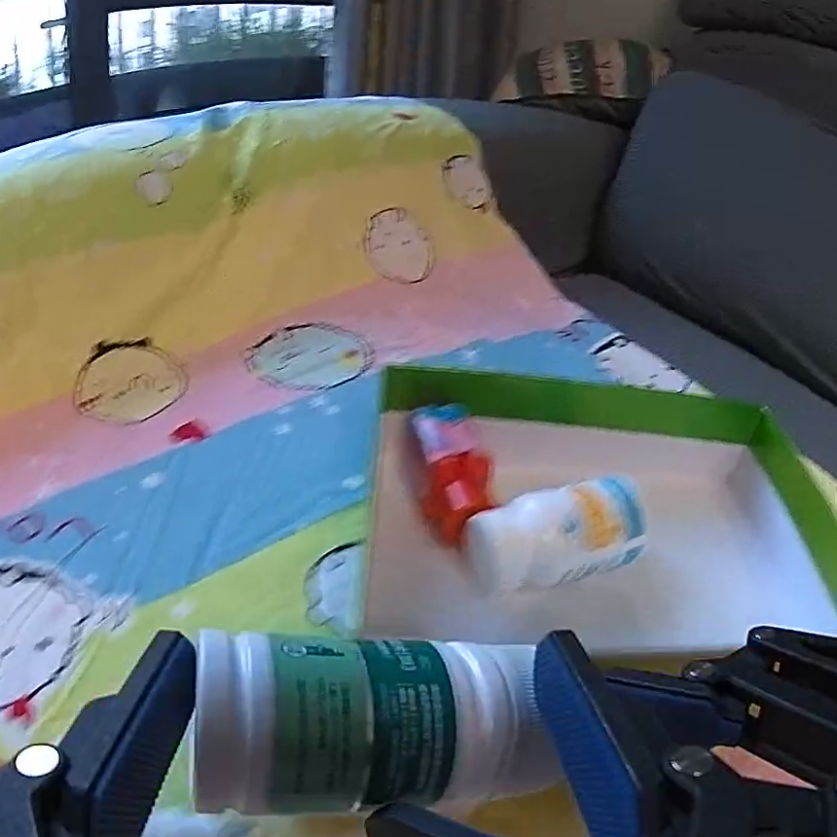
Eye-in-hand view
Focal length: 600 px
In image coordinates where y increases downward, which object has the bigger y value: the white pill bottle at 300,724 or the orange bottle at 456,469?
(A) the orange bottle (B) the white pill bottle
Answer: B
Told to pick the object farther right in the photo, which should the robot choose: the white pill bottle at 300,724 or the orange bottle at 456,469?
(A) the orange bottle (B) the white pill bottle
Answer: A
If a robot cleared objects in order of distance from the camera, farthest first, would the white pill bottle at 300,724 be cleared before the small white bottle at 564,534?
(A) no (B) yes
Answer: A
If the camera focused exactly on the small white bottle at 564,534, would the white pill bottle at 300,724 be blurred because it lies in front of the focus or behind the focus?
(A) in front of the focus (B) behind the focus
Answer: A
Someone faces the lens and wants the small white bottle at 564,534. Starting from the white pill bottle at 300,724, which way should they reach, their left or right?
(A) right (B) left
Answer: B
